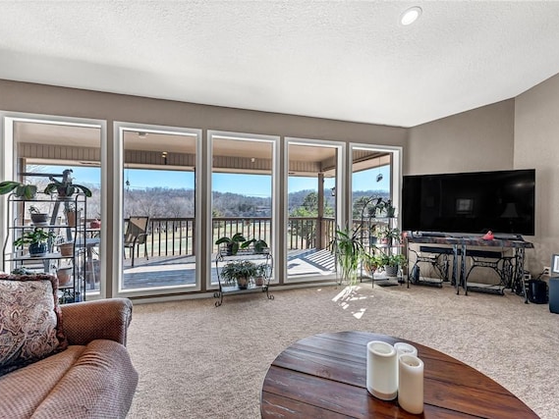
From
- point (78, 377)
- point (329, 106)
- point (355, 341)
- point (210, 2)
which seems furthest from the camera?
point (329, 106)

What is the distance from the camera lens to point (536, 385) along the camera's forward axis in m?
1.86

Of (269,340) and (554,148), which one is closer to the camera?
(269,340)

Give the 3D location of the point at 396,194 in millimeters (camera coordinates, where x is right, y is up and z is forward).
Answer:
(1903, 240, 4652)

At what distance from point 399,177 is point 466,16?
252 centimetres

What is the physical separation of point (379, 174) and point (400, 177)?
1.08 feet

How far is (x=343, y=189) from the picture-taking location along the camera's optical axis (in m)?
4.25

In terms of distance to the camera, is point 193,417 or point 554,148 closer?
point 193,417

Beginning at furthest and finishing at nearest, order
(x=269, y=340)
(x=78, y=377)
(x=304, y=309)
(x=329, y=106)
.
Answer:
(x=329, y=106) → (x=304, y=309) → (x=269, y=340) → (x=78, y=377)

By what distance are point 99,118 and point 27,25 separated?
1081 millimetres

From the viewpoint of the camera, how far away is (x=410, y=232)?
4.23 meters

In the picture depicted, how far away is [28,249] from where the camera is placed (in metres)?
2.66

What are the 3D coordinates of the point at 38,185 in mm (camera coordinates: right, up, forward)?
(-2702, 265, 3119)

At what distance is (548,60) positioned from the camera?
313cm

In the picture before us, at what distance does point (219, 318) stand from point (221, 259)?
2.56 feet

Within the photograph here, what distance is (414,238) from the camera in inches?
160

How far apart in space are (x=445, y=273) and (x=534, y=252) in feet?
3.56

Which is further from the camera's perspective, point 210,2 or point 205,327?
point 205,327

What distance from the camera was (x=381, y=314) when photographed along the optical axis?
10.00ft

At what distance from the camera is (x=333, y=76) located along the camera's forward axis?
3051mm

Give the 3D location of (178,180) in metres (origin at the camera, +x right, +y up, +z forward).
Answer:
(-1.28, 0.37, 3.53)

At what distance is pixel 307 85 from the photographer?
320 cm

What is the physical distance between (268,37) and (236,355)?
261cm
